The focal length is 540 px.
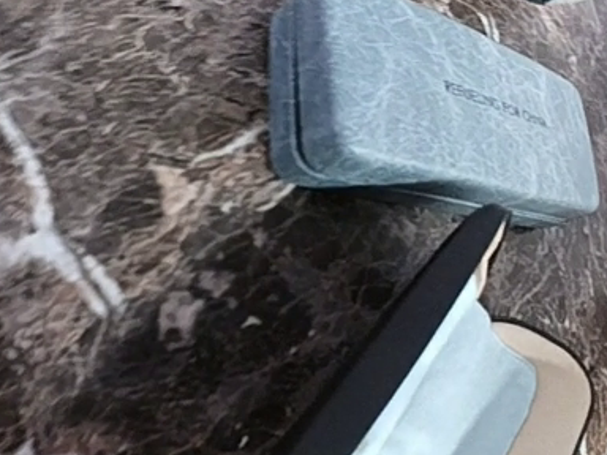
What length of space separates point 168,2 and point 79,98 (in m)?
0.047

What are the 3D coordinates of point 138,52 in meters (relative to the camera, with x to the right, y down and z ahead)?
(-0.049, -0.053, 0.152)

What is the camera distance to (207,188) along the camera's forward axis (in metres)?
0.157

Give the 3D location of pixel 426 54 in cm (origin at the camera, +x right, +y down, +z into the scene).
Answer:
(4.1, -5.7, 17.2)

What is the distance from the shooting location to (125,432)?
130 millimetres

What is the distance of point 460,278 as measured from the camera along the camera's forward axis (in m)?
0.137

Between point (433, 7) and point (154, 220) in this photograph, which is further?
point (433, 7)

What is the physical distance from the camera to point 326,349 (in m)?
0.170

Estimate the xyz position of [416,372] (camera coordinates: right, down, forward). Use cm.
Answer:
(2.7, 3.4, 12.4)

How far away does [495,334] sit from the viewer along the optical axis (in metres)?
0.196

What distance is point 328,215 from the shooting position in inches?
7.09

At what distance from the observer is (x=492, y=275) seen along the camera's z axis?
225 mm

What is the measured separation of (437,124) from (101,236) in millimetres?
106

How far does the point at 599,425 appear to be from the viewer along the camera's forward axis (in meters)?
0.266

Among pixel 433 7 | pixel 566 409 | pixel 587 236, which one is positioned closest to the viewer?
pixel 566 409

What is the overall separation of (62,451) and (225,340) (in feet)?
0.182

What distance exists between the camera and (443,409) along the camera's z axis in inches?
6.88

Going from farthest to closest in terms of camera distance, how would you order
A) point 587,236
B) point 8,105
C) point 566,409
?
point 587,236, point 566,409, point 8,105

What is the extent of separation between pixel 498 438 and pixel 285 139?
12.9cm

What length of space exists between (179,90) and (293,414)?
0.104 m

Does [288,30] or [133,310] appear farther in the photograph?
[288,30]

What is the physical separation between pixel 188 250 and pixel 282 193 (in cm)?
3.7

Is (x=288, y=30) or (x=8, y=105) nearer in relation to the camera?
(x=8, y=105)
